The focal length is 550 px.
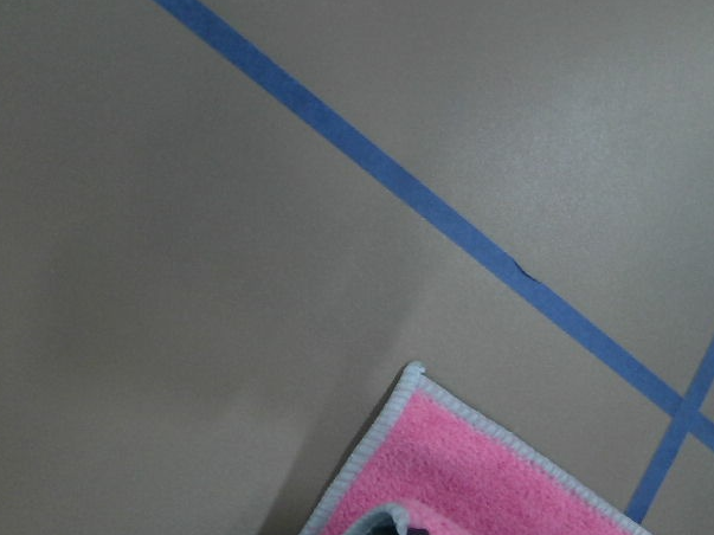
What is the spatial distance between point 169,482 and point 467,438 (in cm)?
10.7

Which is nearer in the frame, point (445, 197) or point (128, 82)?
point (128, 82)

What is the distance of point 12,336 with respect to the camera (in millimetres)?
173

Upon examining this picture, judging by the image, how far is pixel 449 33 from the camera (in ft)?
0.70

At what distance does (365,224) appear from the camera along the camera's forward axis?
20.3cm

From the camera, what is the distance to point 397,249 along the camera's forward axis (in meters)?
0.21

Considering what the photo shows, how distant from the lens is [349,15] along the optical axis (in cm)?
20.5

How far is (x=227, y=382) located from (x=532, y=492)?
12.5 centimetres

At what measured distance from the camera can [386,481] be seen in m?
0.20

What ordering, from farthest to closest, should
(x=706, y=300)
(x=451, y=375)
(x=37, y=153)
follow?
(x=706, y=300) > (x=451, y=375) > (x=37, y=153)

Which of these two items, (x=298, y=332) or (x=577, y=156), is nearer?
(x=298, y=332)

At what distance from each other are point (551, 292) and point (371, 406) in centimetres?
8.6

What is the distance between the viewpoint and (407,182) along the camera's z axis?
207 millimetres

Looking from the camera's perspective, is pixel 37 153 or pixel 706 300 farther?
pixel 706 300

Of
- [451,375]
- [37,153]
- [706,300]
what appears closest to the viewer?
[37,153]

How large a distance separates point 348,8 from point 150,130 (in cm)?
8.6

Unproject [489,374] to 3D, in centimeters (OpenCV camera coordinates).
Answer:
(5.1, 4.2, 21.3)

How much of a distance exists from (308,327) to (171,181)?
0.225 ft

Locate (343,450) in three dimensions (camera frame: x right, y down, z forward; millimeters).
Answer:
(-5, 66, 197)

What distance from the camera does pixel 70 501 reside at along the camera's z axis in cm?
17.5

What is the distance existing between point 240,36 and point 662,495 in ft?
0.82

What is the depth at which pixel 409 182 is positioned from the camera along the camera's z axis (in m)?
0.21

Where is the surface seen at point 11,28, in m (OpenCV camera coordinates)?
(-0.111, -0.077, 0.176)
